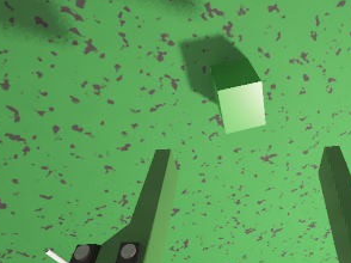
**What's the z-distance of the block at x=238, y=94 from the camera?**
17.9 centimetres.

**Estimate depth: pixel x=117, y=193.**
27.7 centimetres.

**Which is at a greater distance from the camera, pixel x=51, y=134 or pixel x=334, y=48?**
Pixel x=51, y=134.

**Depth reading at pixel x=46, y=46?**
19.9 centimetres.

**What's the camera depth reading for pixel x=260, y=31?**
19.2 centimetres.

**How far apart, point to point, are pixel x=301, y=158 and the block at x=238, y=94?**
12.9 centimetres.

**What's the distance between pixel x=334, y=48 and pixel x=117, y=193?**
21.6 centimetres.

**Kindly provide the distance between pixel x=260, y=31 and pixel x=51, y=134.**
16.6 centimetres.

